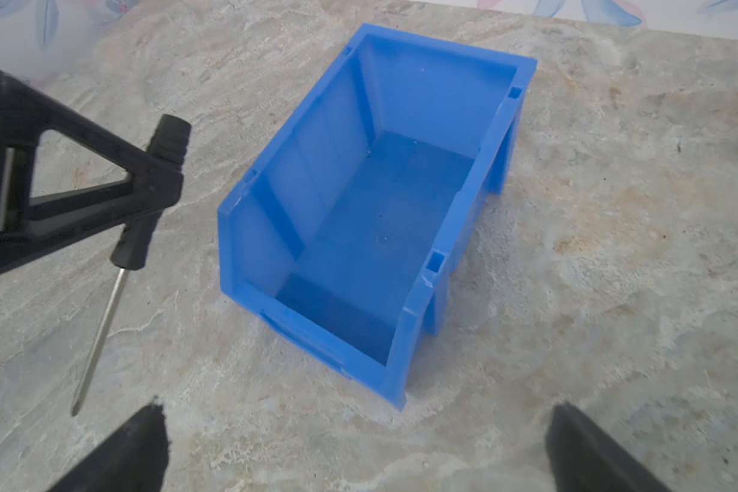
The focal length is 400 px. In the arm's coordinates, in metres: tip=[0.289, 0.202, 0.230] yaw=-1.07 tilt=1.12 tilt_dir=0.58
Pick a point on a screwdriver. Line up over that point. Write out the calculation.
Screwdriver: pixel (170, 135)
Where the gripper would land: (414, 483)
Offset right in the picture ≈ -0.097 m
Offset up in the picture ≈ 0.126 m
Picture right, in the arm's axes = (cos(yaw), sin(yaw)) = (cos(-1.07), sin(-1.07)) = (0.480, -0.877)
Picture up, in the arm's axes = (-sin(yaw), cos(yaw)) = (0.877, 0.480)
Move = offset right × picture right + offset up × picture up = -0.097 × (0.480, -0.877) + 0.126 × (0.877, 0.480) = (0.064, 0.146) m
New position = tip + move = (0.289, 0.202) + (0.064, 0.146) = (0.353, 0.348) m
Length of the move = √(0.064² + 0.146²) = 0.159 m
Already lined up (within 0.02 m)? 0.159 ≥ 0.02, so no
